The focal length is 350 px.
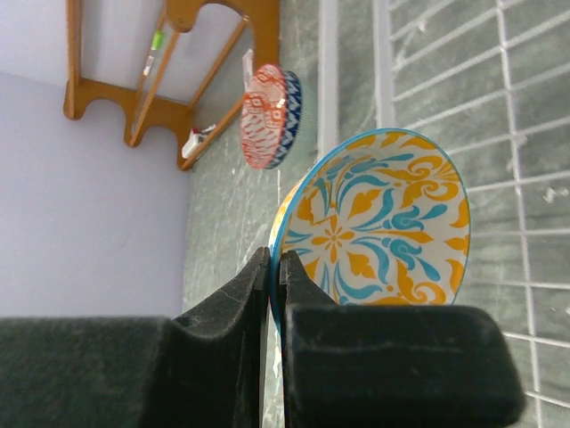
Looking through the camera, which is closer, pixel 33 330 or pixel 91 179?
pixel 33 330

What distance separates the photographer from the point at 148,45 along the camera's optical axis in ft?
2.428

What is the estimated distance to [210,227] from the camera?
0.755m

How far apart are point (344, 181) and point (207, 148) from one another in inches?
27.80

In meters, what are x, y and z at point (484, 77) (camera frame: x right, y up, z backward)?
(0.141, 0.098, -0.252)

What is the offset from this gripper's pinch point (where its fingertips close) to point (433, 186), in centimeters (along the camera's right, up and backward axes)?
(8.0, 3.0, -4.1)

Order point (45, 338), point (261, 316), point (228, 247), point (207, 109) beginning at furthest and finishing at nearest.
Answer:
point (207, 109) → point (228, 247) → point (261, 316) → point (45, 338)

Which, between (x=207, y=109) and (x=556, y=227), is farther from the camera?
(x=207, y=109)

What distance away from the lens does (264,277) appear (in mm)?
108

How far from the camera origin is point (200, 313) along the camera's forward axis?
0.259ft

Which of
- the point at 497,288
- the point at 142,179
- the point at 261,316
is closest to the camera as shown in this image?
the point at 261,316

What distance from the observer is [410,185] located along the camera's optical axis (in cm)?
19.1

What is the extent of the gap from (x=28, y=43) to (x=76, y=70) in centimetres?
13.2

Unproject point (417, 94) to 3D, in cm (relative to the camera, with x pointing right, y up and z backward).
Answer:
(11.0, 10.2, -30.6)

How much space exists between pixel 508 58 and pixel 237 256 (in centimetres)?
48.3

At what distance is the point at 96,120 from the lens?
87.1 centimetres

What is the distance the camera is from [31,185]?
786mm

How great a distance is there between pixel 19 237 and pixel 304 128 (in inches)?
29.20

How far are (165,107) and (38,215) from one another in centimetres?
39.8

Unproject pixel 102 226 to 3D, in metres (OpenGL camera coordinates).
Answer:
(-0.461, -0.038, -0.848)

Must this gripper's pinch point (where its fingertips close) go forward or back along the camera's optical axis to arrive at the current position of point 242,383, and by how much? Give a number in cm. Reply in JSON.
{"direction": "back", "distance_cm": 9.0}

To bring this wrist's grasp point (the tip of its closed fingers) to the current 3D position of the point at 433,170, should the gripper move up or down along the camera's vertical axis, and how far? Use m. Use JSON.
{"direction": "up", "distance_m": 0.039}

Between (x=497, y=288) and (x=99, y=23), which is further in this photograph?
(x=99, y=23)

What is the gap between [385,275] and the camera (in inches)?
7.65

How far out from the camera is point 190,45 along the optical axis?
2.415 feet

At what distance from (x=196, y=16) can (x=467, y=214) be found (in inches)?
18.49

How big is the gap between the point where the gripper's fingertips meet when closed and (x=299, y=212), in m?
0.026
